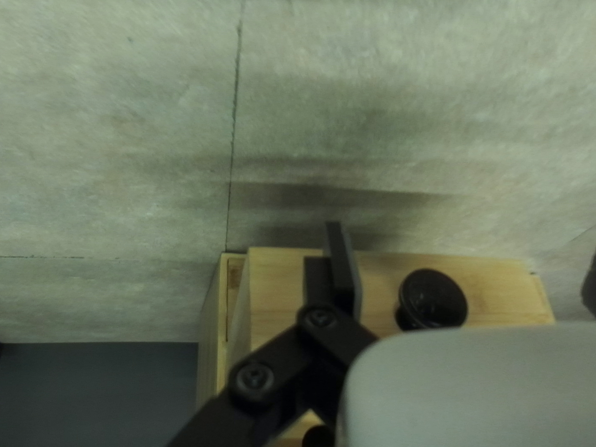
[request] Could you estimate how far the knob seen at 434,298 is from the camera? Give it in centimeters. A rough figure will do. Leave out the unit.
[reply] 19
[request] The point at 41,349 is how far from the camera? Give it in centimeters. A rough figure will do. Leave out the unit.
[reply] 63
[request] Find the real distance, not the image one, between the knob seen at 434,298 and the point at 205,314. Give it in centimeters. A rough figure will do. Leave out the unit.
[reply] 34
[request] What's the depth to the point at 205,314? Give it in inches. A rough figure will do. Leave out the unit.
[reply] 19
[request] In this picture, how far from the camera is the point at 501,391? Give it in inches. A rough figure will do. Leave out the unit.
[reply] 3
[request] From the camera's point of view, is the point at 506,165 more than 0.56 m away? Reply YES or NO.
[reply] NO
